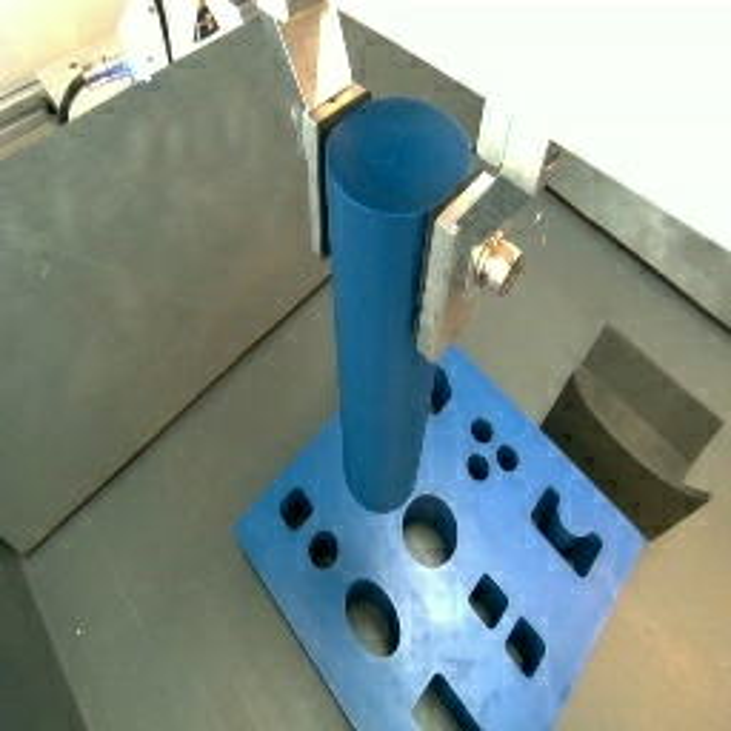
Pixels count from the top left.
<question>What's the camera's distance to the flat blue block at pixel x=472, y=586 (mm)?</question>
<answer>331mm</answer>
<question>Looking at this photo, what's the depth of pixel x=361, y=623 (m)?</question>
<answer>0.359m</answer>
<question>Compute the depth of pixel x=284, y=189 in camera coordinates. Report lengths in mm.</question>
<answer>480mm</answer>
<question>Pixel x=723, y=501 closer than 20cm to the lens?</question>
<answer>No</answer>
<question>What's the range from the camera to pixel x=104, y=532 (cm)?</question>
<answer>39.1cm</answer>
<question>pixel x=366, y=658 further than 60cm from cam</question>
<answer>No</answer>
